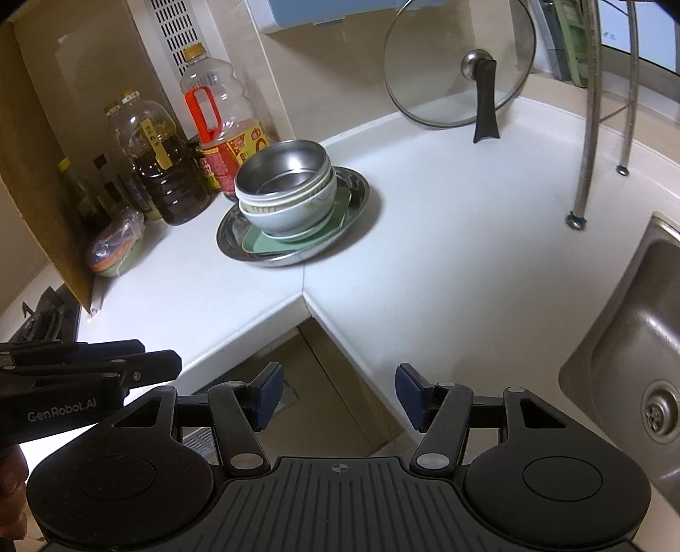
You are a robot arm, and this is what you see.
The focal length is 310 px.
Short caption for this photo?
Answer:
Gripper facing a kitchen counter
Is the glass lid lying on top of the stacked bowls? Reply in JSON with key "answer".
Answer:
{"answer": "no"}
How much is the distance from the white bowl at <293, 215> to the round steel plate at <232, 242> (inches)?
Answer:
4.6
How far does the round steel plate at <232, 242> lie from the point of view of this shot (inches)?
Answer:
16.1
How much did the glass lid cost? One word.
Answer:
Unknown
